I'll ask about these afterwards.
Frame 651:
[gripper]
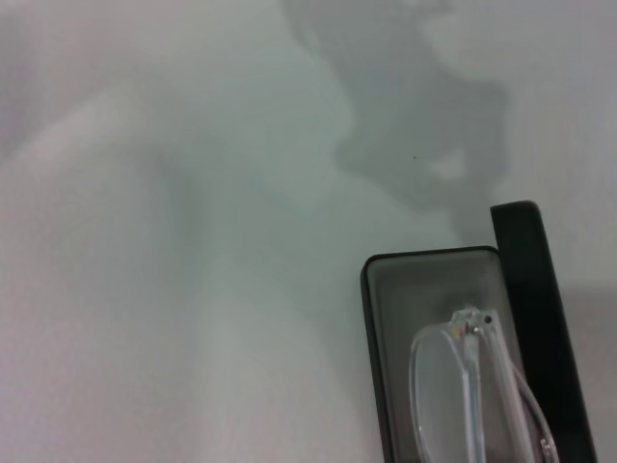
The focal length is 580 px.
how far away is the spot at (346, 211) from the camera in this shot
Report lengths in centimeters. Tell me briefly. The spot at (346, 211) sits about 29.0 centimetres away.
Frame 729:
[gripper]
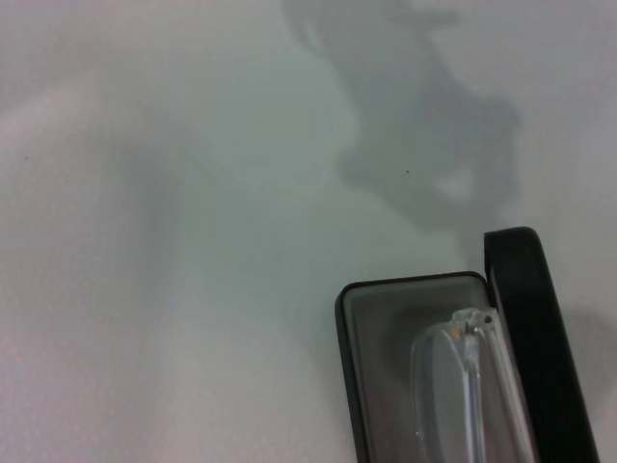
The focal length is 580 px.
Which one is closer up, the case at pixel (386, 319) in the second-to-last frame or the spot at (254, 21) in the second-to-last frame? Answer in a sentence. The case at pixel (386, 319) in the second-to-last frame is nearer the lens.
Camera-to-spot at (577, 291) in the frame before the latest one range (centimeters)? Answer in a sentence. The camera is 28.4 centimetres from the spot at (577, 291) in the frame before the latest one.
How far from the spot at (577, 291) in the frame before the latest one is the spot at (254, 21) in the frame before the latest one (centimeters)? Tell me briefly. Around 22.0 centimetres, point to point.
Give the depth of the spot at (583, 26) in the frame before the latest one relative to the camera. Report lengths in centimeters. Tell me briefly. 34.2 centimetres.
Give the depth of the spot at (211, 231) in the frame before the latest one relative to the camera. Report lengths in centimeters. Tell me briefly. Somewhere near 28.1 centimetres.
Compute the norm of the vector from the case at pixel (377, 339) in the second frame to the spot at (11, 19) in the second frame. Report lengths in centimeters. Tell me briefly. They're about 22.6 centimetres apart.
